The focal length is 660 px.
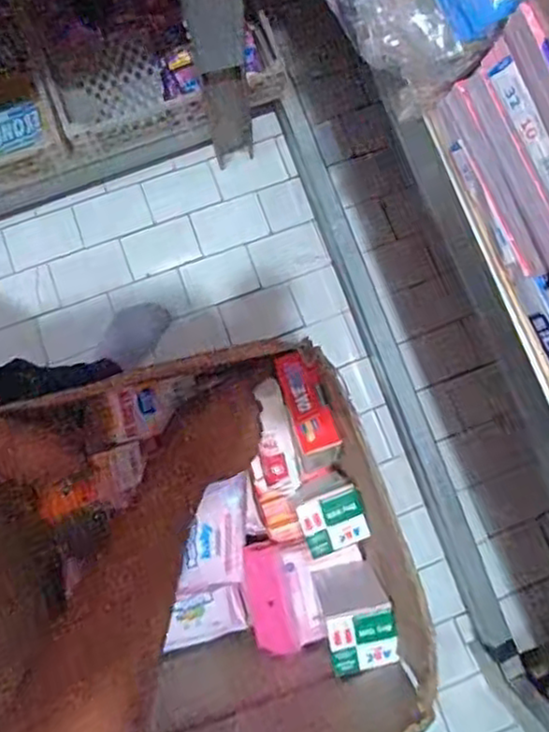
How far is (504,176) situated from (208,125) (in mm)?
788

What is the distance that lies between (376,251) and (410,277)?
0.285 feet

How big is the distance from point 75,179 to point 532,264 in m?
0.917

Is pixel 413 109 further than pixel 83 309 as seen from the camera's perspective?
No

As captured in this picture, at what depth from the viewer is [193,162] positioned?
1.313 m

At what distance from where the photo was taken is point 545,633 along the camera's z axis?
1272mm

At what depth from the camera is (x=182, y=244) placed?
1.319 m

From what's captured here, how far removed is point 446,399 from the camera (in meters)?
1.339

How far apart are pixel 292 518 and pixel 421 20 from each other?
52.1 cm

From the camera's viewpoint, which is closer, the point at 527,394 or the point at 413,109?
the point at 413,109

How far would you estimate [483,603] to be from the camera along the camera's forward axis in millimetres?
1302

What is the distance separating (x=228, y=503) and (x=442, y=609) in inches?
28.26

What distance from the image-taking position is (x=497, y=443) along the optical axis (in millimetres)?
1318

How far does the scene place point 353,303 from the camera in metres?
1.373

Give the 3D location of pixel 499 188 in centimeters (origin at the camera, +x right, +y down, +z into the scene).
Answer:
(17.8, -14.3, 50.7)

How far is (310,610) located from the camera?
0.723 metres

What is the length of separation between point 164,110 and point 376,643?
0.863 m

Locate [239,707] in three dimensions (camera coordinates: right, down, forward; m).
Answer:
(-0.032, 0.297, 0.674)

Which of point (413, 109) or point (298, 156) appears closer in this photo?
point (413, 109)

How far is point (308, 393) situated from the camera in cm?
63.1

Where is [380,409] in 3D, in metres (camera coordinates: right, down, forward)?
(0.203, 0.069, 1.325)
